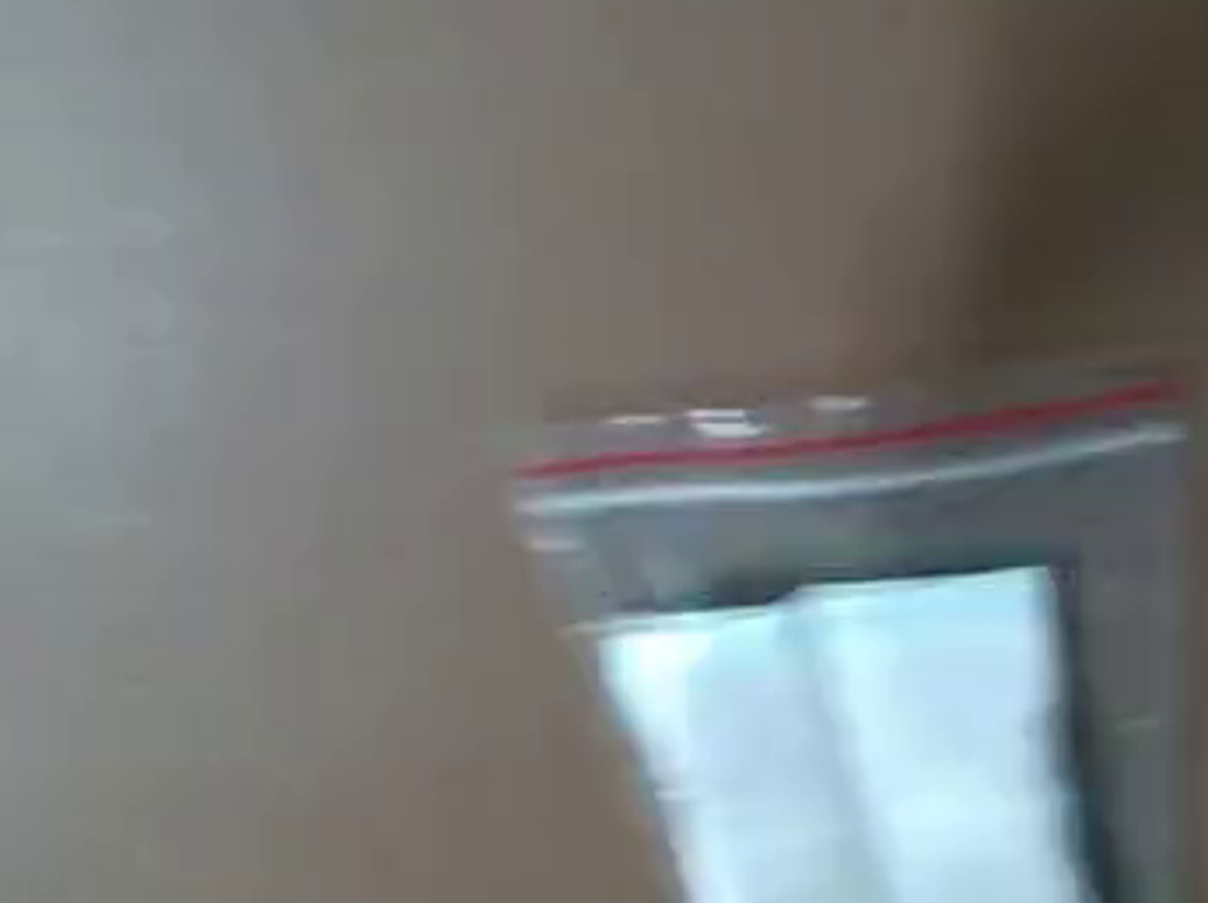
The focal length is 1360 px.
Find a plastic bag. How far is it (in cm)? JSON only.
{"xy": [880, 624], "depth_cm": 20.3}
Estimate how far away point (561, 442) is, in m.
0.192
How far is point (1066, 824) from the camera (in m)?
0.225
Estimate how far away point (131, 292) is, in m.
0.184
